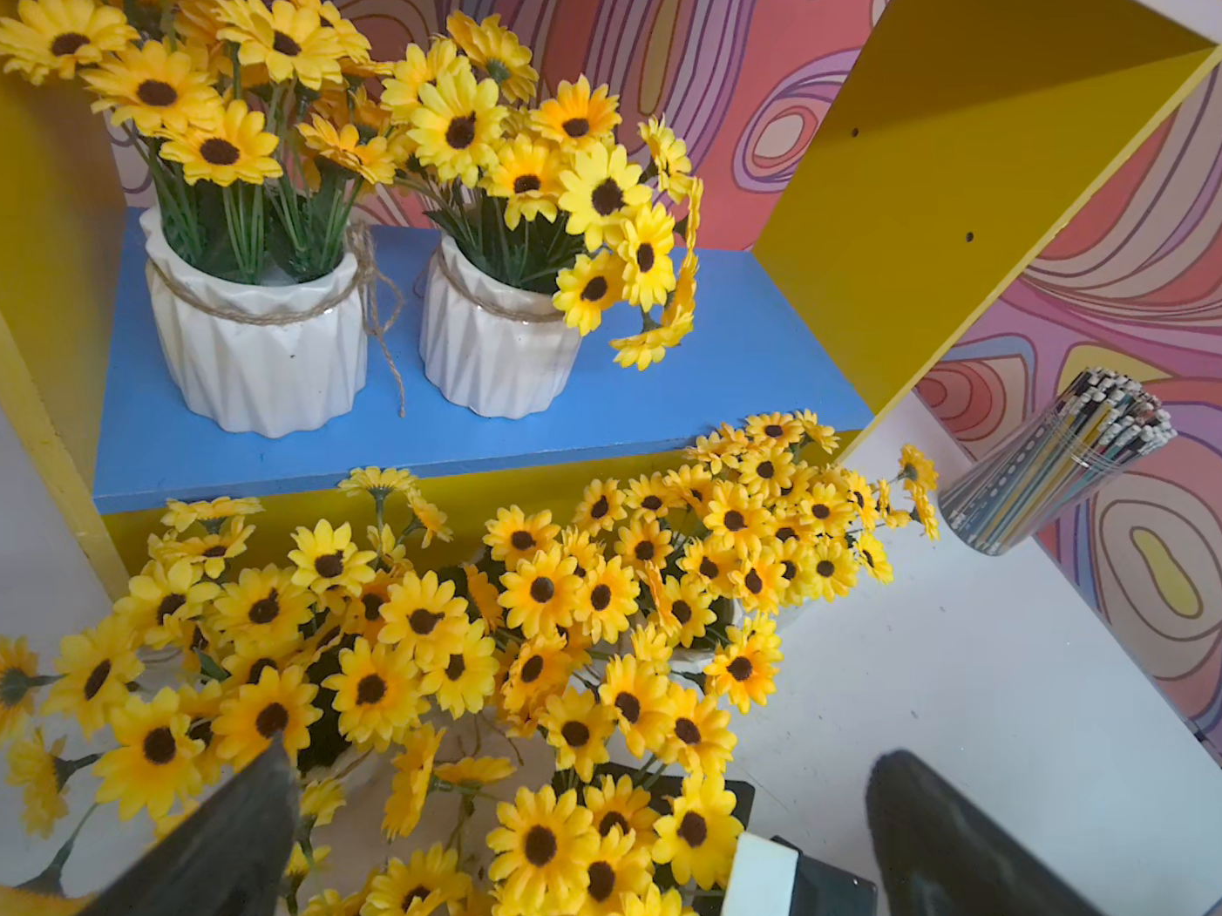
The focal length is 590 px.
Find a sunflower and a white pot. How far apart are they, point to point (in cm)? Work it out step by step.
Sunflower: at (61, 36), depth ≈ 18.3 cm
White pot: at (270, 381), depth ≈ 25.7 cm
Difference across the image ≈ 9.7 cm
Depth difference = 25.7 - 18.3 = 7.4 cm
Total distance = sqrt(difference across the image^2 + depth difference^2) = sqrt(9.7^2 + 7.4^2) = 12.2 cm
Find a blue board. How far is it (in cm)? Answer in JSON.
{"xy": [752, 363], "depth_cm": 45.2}
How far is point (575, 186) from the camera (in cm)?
23.6
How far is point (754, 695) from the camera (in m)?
0.286
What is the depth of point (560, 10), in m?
0.530
